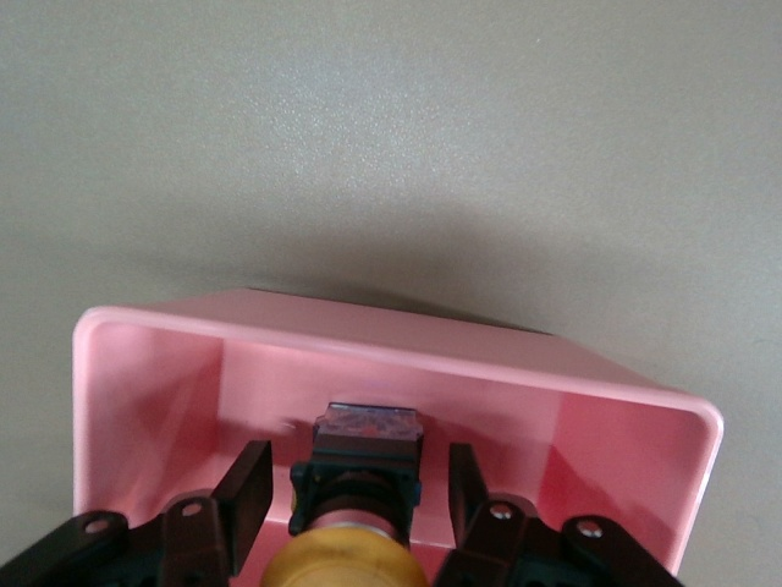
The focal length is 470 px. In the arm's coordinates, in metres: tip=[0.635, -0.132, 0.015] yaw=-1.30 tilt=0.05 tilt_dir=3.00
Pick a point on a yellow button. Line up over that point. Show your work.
Yellow button: pixel (324, 557)
Going straight down, the gripper lands at: (367, 440)
Offset right in the image ≈ -0.004 m
Offset up in the image ≈ 0.013 m (measured parallel to the ground, though from here the point appears below the landing spot)
Image right, in the arm's axes = (cos(yaw), sin(yaw)) = (cos(-1.30), sin(-1.30)) = (0.267, -0.964)
Image up, in the arm's axes = (-sin(yaw), cos(yaw)) = (0.964, 0.267)
Move = offset right * image right + offset up * image up = -0.004 * (0.267, -0.964) + 0.013 * (0.964, 0.267) = (0.011, 0.007) m
Target = tip + move = (0.635, -0.132) + (0.011, 0.007) = (0.646, -0.125) m
Distance to move = sqrt(0.011^2 + 0.007^2) = 0.013 m
Lined up before the move (within 0.02 m)? 0.013 < 0.02, so yes
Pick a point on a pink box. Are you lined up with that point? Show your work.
Pink box: pixel (183, 379)
Going straight down, the gripper lands at: (367, 440)
Offset right in the image ≈ -0.055 m
Offset up in the image ≈ 0.036 m
Image right, in the arm's axes = (cos(yaw), sin(yaw)) = (cos(-1.30), sin(-1.30)) = (0.267, -0.964)
Image up, in the arm's axes = (-sin(yaw), cos(yaw)) = (0.964, 0.267)
Move = offset right * image right + offset up * image up = -0.055 * (0.267, -0.964) + 0.036 * (0.964, 0.267) = (0.020, 0.063) m
Target = tip + move = (0.635, -0.132) + (0.020, 0.063) = (0.655, -0.069) m
Distance to move = sqrt(0.020^2 + 0.063^2) = 0.066 m
Lined up (within 0.02 m)? 0.066 >= 0.02, so no
